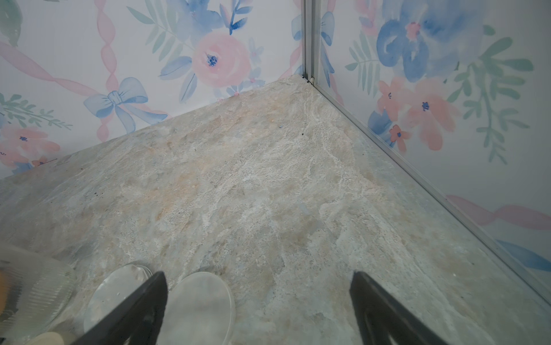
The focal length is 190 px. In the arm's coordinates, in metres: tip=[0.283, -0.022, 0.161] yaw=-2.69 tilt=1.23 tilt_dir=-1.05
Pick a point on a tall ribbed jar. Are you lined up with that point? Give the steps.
Tall ribbed jar: at (37, 279)
Going straight down, the gripper lands at: (291, 329)
Gap right in the picture ~ -0.301 m
Gap up in the picture ~ 0.040 m
Picture right, in the arm's axes = (cos(yaw), sin(yaw)) = (cos(-2.69), sin(-2.69)) = (-0.900, -0.436)
Picture up, in the arm's axes = (-sin(yaw), cos(yaw)) = (0.436, -0.900)
Move = gap right * picture right + gap up * picture up = -0.301 * (-0.900, -0.436) + 0.040 * (0.436, -0.900) = (0.288, 0.095) m
Target = tip + move = (0.283, -0.022) + (0.288, 0.095) = (0.571, 0.073) m
Distance to move = sqrt(0.288**2 + 0.095**2) = 0.303 m
Lined up (within 0.02 m)? 0.303 >= 0.02, so no
